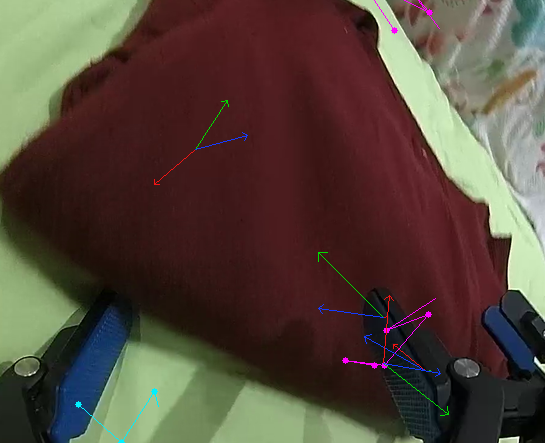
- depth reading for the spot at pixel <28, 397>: 6.1 cm
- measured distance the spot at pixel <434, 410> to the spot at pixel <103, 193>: 9.9 cm
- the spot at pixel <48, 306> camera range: 9.5 cm
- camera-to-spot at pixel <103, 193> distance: 9.6 cm
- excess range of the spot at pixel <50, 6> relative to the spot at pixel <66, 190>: 2.5 cm
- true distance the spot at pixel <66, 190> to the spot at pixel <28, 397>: 5.5 cm
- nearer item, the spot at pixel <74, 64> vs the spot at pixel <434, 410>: the spot at pixel <434, 410>
